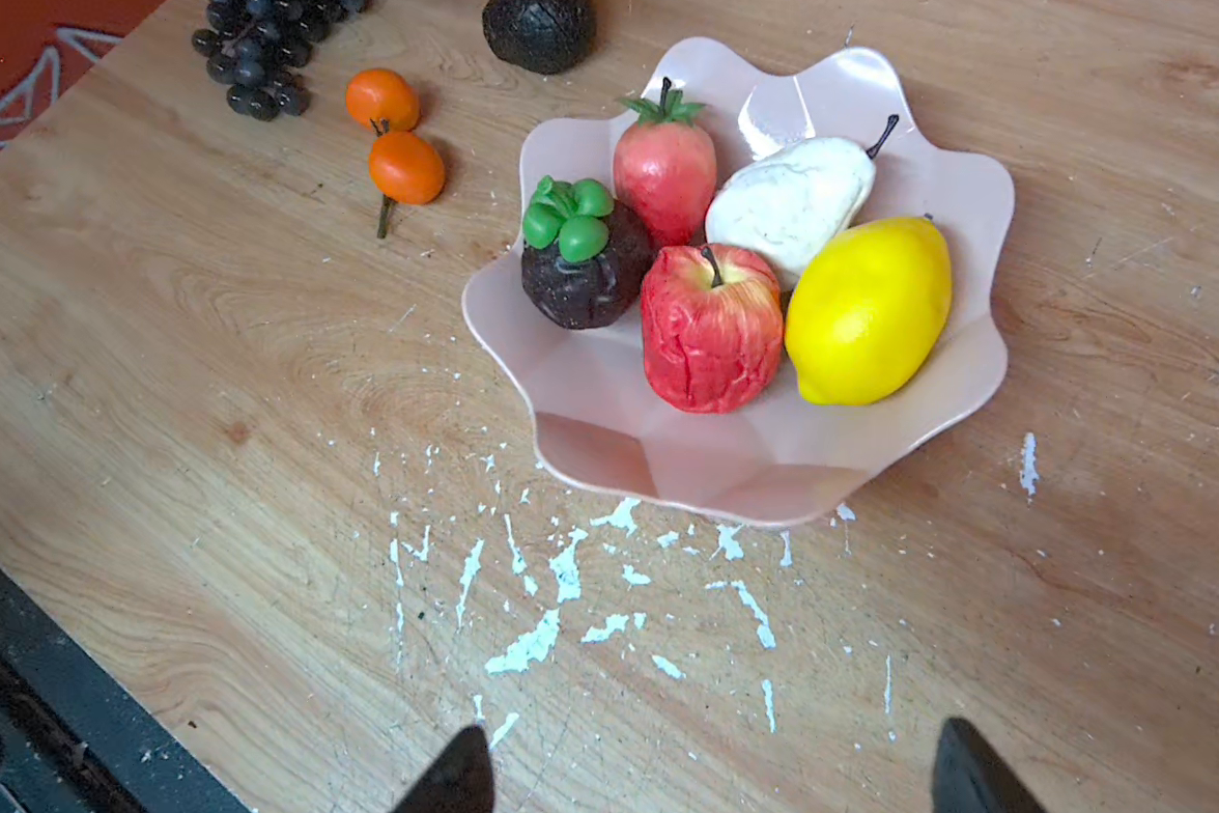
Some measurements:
Question: Hey, how would you shift the pink scalloped fruit bowl at (711,468) so it ends up where the apple at (709,329) is? Use the camera's left/right, up/down and forward/back. In cm, please.
Answer: 0.1 centimeters left; 5.7 centimeters up; 0.9 centimeters back

Question: Which way, left or right, should the mangosteen at (586,274) be dragged across the image to reach the pale pear at (794,202)?
Answer: right

Question: The pink scalloped fruit bowl at (711,468) remains still. In the picture, must the strawberry at (665,172) travel down or up to get to it?
Answer: down

Question: Does the apple at (709,329) span more than 10 centimeters in width?
Answer: no

Question: Going by the photo, to move the lemon at (868,312) to where the mangosteen at (586,274) is, would you go right or left?
Answer: left

Question: Is the 9.3 centimeters finger gap too small to fit the lemon at (868,312)?
Answer: no

